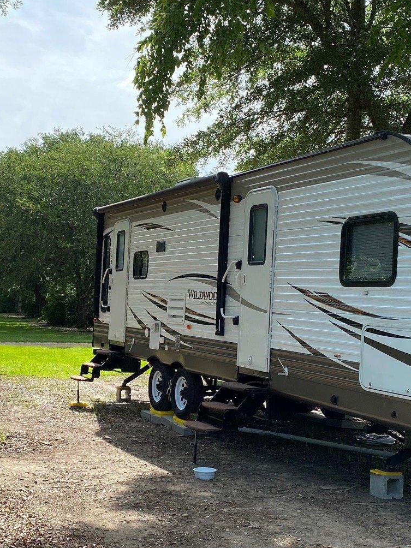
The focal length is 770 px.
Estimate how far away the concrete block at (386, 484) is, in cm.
734.4
